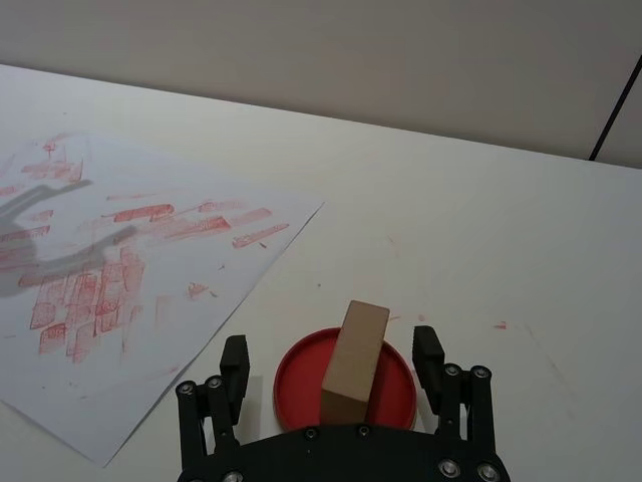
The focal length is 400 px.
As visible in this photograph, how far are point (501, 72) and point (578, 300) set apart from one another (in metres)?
0.227

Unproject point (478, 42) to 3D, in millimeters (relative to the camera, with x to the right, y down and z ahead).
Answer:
(138, -176, 346)

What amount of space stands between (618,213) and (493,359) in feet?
0.618

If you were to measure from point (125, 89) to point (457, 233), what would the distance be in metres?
0.409

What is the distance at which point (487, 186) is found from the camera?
32.0cm

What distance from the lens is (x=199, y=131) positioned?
0.380m

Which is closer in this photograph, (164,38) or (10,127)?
(10,127)

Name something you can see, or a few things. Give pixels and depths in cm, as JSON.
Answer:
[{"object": "stamp", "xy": [355, 356], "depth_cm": 14.5}, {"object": "printed sheet", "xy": [200, 301], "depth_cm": 22.2}]

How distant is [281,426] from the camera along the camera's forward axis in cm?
16.9

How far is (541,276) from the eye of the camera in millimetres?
244

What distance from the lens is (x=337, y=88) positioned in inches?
16.03

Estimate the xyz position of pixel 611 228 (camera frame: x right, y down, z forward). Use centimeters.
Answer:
(20.8, -0.9, 28.2)

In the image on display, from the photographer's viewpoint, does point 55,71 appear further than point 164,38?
Yes

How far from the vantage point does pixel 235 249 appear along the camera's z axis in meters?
0.256

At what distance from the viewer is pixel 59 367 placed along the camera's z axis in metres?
0.189

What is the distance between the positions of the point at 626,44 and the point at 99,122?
47.7 cm

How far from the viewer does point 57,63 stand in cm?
49.0
